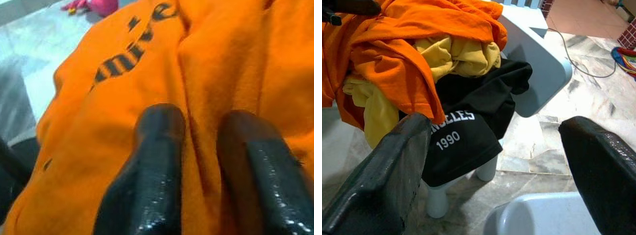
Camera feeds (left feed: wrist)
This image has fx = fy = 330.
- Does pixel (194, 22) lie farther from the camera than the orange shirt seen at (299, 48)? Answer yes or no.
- Yes.
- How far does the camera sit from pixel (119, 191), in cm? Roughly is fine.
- Close to 6 cm.
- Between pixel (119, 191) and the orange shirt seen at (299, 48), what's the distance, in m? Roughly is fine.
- Roughly 0.08 m.
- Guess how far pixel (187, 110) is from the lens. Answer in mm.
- Roughly 104 mm.
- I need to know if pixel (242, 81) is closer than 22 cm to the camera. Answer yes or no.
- Yes.
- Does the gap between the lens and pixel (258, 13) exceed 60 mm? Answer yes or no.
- Yes.
